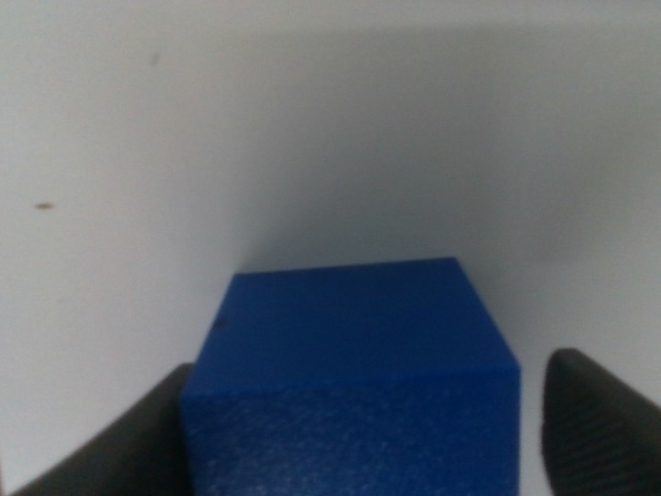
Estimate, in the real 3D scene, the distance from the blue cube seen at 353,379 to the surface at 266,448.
15 millimeters

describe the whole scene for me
A blue block with flat faces sits at the bottom of the view, between two blurry dark shapes that look like gripper fingers. The surface around it is pale and mostly bare, with a soft shadow beyond the block and a few small dark specks on the left.

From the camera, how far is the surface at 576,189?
134 millimeters

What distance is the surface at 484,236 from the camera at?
137 millimeters

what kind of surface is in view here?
A plain whitish-grey surface with a few small marks

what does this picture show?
A close-up of a blue block on a pale surface, with a blurry dark gripper finger on each side of it.

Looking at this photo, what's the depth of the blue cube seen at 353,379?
84 millimeters

